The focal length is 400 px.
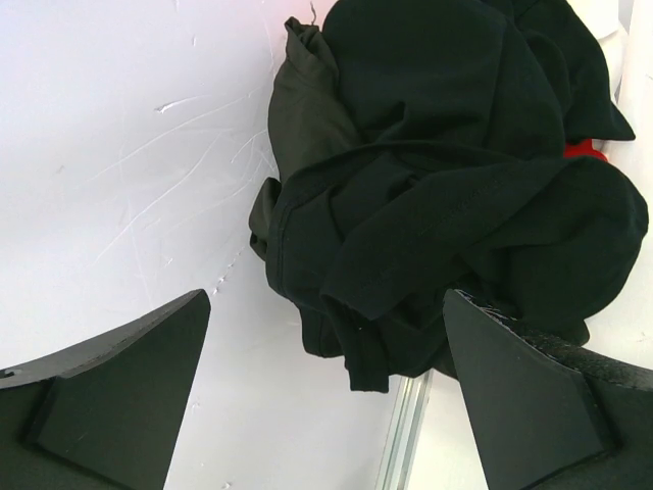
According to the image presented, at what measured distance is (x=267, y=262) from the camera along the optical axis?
0.893ft

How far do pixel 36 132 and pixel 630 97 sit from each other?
45.5cm

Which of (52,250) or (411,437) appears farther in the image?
(411,437)

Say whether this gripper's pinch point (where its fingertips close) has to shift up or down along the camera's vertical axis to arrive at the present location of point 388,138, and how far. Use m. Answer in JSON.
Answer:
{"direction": "up", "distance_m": 0.085}

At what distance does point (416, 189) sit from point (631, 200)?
4.77 inches

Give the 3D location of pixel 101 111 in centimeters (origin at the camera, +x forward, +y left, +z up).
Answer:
(29.3, 16.8, 10.3)

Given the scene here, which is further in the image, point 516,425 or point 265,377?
point 265,377

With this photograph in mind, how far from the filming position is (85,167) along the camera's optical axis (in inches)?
11.33

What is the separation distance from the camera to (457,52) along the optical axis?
0.26 metres

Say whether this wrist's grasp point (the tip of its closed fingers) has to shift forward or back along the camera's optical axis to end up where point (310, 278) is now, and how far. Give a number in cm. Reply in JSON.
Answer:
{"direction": "forward", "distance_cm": 10.0}

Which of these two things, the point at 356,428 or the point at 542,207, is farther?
the point at 356,428

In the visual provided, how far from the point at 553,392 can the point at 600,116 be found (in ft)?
0.93

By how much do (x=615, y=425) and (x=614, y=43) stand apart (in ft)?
1.25

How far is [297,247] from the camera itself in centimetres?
24.2

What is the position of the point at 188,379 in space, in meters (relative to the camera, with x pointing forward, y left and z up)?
(0.130, 0.046, -0.042)

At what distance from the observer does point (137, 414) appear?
3.76 inches

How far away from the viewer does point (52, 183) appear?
274mm

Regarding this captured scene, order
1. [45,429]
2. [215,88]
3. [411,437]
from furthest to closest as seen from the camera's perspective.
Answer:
[411,437], [215,88], [45,429]

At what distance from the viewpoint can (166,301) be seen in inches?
12.98

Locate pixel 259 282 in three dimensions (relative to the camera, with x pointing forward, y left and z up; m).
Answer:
(0.386, 0.066, -0.030)

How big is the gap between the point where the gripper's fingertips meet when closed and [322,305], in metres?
0.11

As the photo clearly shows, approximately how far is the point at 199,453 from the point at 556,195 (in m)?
0.34

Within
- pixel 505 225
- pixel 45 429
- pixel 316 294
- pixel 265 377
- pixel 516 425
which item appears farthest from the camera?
pixel 265 377

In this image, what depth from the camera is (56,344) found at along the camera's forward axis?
0.28 m

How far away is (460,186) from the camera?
20.9 cm

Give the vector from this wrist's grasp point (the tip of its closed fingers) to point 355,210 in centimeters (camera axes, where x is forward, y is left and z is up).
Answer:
(7.3, -1.7, 4.0)

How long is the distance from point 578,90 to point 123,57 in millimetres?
337
